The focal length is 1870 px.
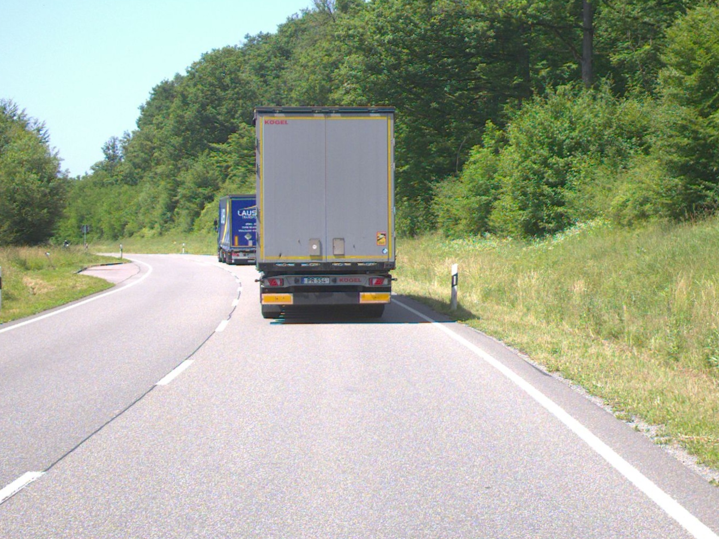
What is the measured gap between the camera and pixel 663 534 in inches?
386

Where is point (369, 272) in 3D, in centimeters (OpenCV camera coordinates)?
(20, 5, 3663)

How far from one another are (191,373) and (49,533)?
12107 mm

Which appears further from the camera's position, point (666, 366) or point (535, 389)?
point (666, 366)

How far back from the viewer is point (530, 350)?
25.8 m

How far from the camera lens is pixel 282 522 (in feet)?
33.8

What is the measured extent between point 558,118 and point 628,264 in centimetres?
2354

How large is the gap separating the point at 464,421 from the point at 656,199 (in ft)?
132

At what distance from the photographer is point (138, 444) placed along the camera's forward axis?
14257mm

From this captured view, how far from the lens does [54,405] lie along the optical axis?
1780 cm

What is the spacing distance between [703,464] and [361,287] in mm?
22078

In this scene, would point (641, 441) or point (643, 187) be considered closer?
point (641, 441)

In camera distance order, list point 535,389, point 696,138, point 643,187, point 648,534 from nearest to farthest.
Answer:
point 648,534 → point 535,389 → point 696,138 → point 643,187

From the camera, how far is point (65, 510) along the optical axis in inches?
423

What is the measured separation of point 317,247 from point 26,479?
69.8ft

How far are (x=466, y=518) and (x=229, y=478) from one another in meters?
2.23

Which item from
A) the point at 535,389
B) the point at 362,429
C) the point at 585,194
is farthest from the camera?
the point at 585,194

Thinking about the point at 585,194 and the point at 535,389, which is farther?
the point at 585,194

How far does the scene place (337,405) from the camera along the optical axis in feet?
57.4

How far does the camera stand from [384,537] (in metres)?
9.69

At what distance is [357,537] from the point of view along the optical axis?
9.74 metres

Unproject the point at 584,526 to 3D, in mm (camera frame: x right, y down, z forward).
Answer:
(1219, 1385, 10116)

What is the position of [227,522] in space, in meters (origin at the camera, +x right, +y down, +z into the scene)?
(-0.73, 1.39, 10.32)
